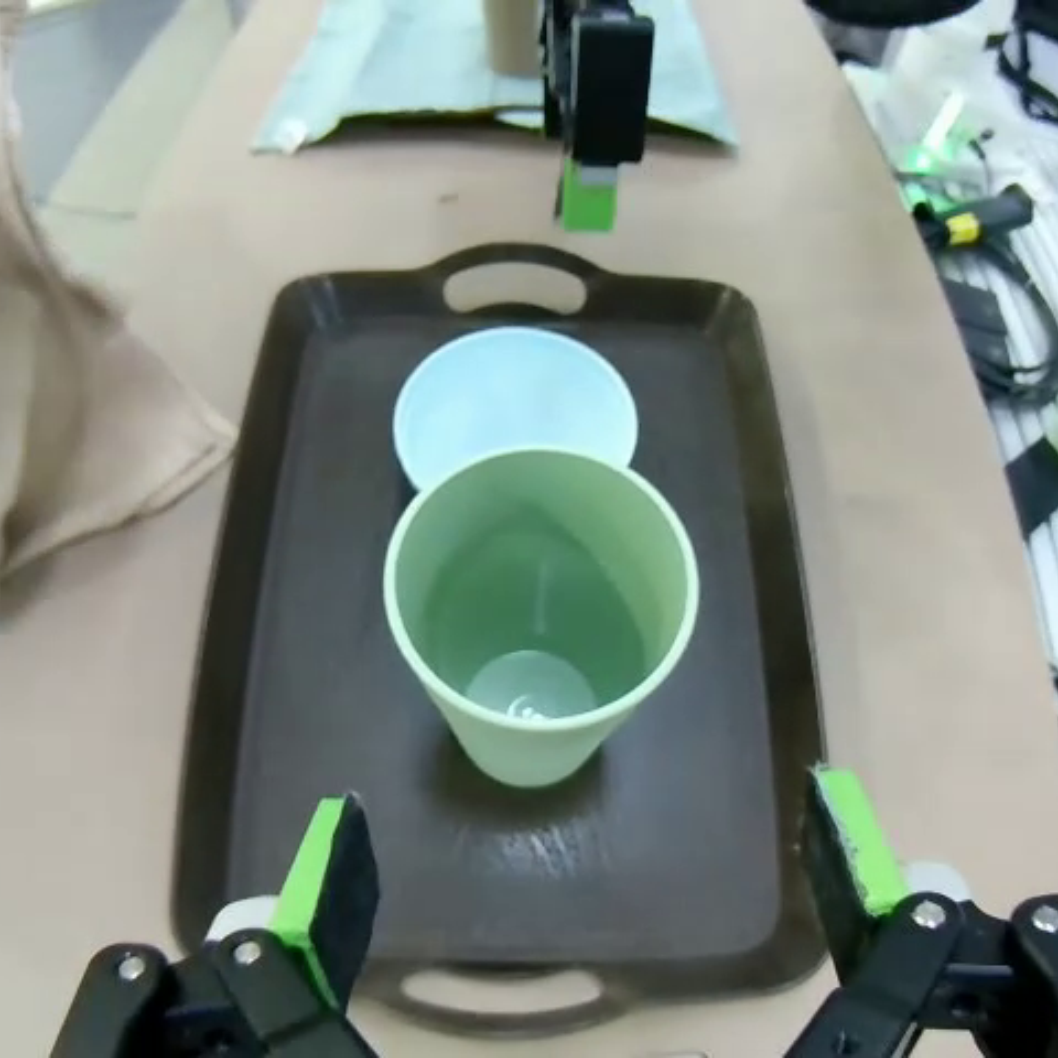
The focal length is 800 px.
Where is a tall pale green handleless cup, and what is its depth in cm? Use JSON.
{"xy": [541, 583], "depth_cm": 30.6}
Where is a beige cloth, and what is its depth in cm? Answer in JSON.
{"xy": [51, 430], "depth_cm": 37.5}
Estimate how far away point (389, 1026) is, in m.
0.295
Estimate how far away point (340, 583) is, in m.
0.390
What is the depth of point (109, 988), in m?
0.077
